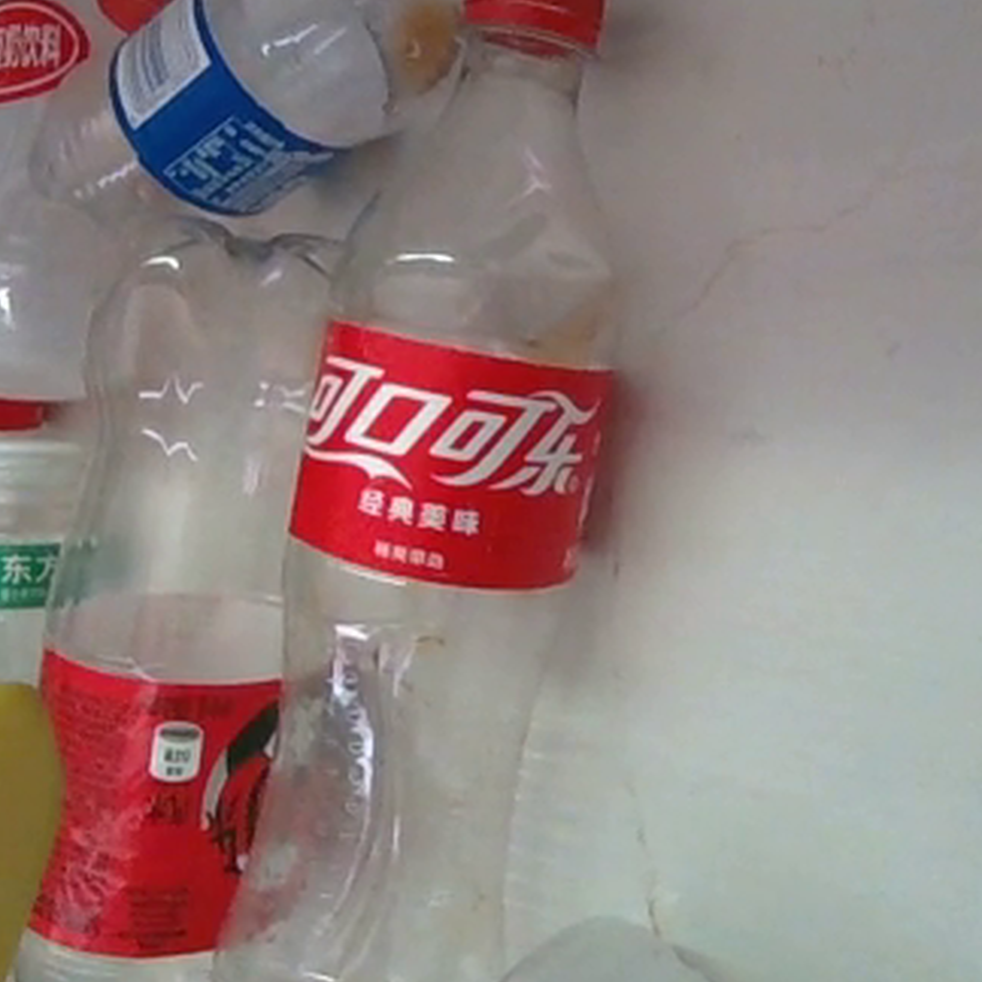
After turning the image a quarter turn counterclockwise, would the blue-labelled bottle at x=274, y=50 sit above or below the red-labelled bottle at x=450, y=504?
below

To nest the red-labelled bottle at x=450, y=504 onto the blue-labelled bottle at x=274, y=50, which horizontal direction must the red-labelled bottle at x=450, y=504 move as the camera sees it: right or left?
left

